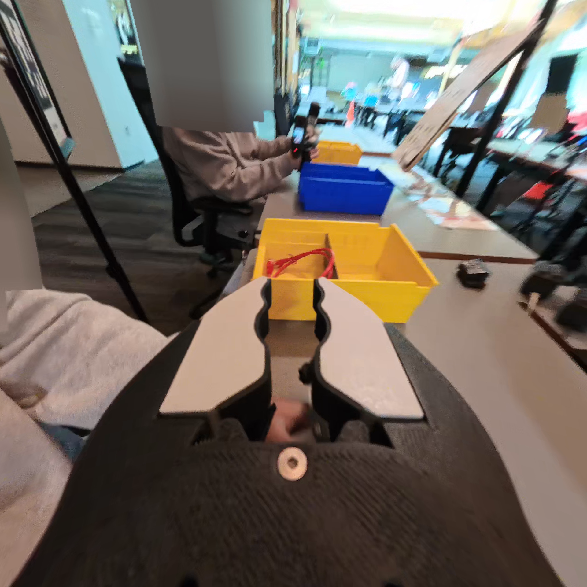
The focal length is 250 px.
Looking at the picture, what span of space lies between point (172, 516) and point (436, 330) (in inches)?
19.16

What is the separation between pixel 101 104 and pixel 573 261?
4964 millimetres

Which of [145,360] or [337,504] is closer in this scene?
[337,504]

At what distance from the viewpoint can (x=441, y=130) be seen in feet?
2.715

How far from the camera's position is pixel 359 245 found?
559 millimetres

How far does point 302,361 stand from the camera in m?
0.379

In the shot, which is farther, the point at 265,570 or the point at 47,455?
the point at 47,455

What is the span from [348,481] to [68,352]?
0.354 metres

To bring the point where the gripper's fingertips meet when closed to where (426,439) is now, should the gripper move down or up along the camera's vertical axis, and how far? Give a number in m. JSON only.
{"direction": "down", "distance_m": 0.042}

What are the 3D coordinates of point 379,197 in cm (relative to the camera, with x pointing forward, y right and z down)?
(77.1, 26.9, -30.0)

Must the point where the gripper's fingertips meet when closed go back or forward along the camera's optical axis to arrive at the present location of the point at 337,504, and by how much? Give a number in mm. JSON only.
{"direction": "back", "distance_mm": 101}

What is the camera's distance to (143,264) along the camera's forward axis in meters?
1.781

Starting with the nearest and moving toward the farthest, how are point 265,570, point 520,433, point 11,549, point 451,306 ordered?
point 265,570 → point 11,549 → point 520,433 → point 451,306

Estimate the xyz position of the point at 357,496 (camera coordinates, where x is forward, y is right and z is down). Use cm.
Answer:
(4.6, 1.2, 3.8)

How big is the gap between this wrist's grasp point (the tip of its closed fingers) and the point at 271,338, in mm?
277

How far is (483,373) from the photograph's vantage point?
37.8 cm

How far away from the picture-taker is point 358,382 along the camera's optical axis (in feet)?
0.237

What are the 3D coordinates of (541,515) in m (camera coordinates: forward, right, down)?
(0.252, 0.254, 0.228)

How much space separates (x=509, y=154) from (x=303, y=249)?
2.478m

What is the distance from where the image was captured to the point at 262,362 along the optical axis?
0.255ft

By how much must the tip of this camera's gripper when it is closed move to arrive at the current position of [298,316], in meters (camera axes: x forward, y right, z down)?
(0.286, 0.009, 0.047)

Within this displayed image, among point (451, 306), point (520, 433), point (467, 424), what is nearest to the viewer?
point (467, 424)

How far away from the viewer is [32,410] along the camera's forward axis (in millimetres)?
263

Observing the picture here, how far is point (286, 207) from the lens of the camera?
2.725ft

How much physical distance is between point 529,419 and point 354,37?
695.3 cm

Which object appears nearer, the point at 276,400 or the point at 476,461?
the point at 476,461

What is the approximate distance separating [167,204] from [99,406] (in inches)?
111.58
